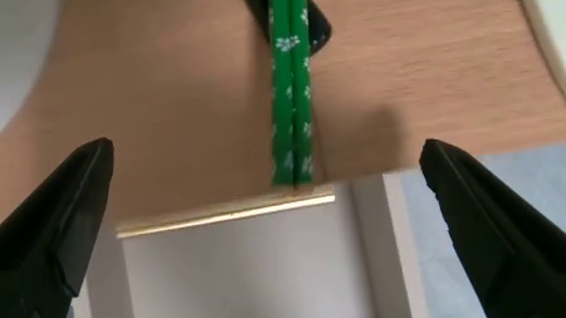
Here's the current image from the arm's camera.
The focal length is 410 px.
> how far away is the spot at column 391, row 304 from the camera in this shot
51.4 centimetres from the camera.
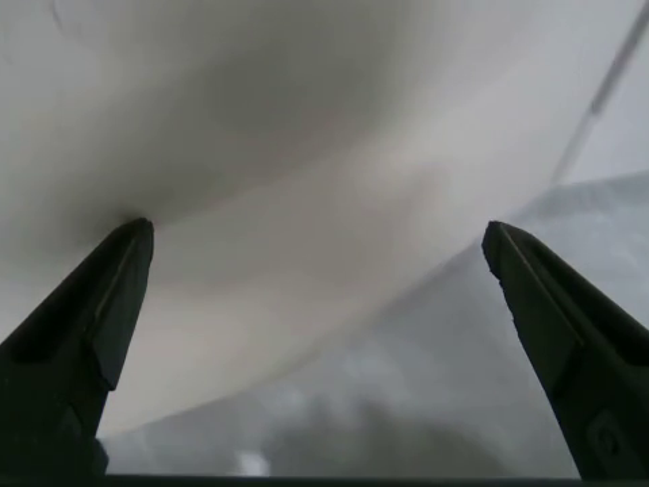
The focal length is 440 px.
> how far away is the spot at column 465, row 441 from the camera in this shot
61.6 centimetres from the camera.
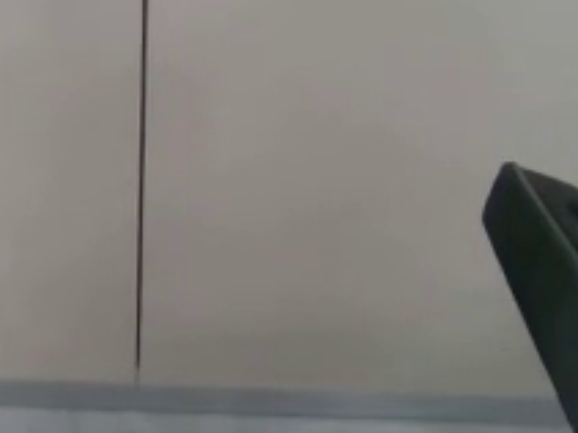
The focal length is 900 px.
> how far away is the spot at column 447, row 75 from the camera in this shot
54.6 centimetres from the camera.
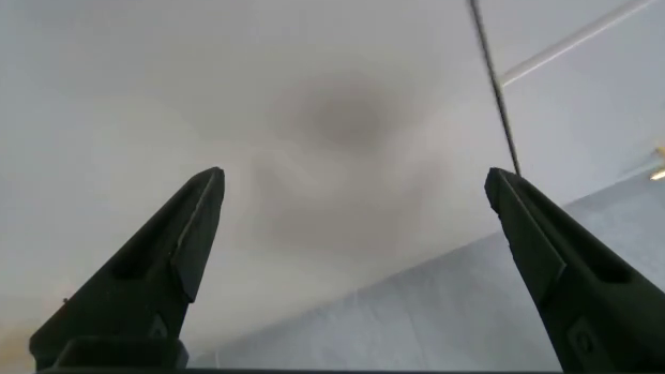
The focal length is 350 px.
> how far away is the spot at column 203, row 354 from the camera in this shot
56.6 centimetres from the camera.
